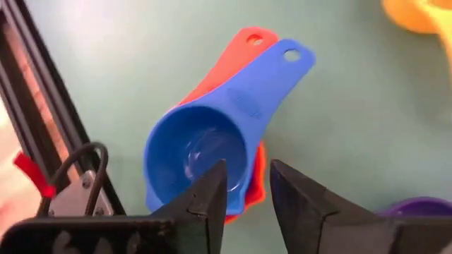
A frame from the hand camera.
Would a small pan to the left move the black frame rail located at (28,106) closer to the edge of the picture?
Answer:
no
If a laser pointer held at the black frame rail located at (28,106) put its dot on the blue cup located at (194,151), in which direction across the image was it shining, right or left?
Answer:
right
